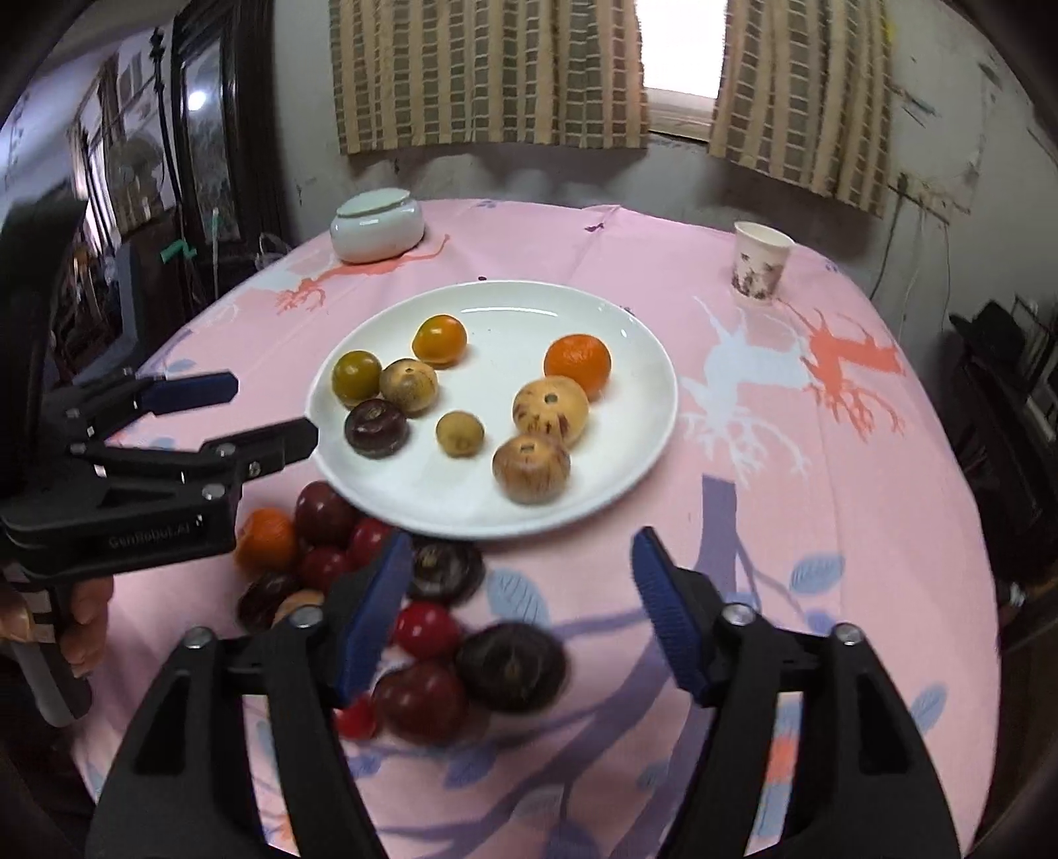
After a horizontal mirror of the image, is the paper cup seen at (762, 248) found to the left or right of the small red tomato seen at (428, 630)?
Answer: Left.
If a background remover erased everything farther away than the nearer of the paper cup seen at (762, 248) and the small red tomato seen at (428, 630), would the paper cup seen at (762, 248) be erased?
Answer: Yes.
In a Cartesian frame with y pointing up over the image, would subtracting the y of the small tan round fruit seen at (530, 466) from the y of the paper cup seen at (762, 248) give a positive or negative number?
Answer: Positive.
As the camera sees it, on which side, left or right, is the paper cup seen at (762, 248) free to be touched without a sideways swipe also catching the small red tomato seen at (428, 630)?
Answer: Right.
